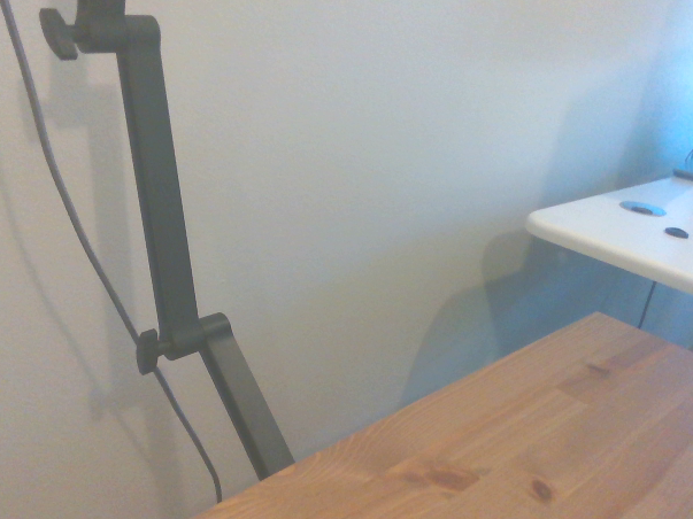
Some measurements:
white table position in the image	(638, 225)
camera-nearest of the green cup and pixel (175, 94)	Green cup not found
